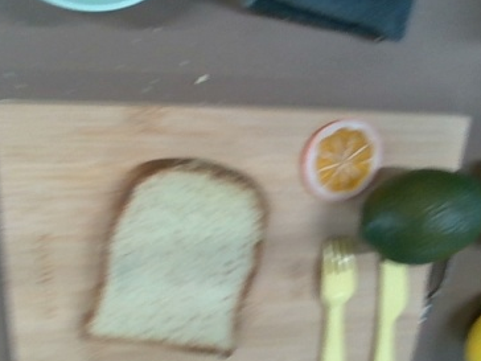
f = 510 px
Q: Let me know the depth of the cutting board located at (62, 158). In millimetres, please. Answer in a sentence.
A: The distance between the lens and the cutting board located at (62, 158) is 330 mm.
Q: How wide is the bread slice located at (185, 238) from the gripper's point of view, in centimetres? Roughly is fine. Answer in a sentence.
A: The breadth of the bread slice located at (185, 238) is about 11 cm.
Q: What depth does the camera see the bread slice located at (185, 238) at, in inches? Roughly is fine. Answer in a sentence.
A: The distance from the camera to the bread slice located at (185, 238) is 14 in.
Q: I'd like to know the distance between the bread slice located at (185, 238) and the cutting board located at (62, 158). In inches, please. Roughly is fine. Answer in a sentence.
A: A straight line from the bread slice located at (185, 238) to the cutting board located at (62, 158) would be 4 in long.
